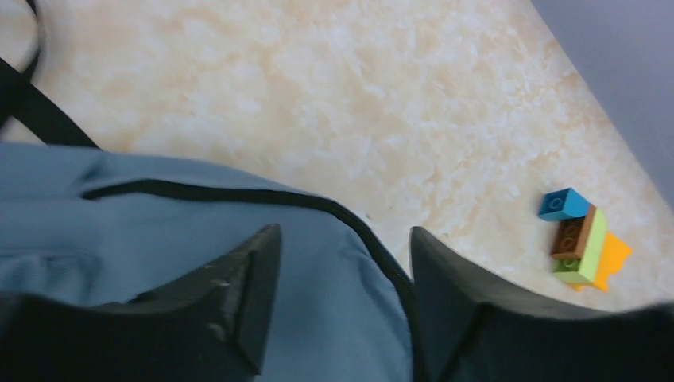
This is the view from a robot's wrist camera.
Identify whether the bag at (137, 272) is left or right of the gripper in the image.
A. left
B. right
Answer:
A. left
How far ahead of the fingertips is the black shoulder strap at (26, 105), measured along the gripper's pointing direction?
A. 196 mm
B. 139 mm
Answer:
B. 139 mm
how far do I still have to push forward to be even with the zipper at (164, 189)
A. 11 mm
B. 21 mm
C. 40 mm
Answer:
C. 40 mm
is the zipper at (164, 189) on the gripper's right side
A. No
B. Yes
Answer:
A. No
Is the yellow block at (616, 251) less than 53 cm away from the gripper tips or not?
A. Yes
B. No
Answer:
A. Yes
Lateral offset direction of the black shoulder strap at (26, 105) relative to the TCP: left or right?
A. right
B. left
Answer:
B. left
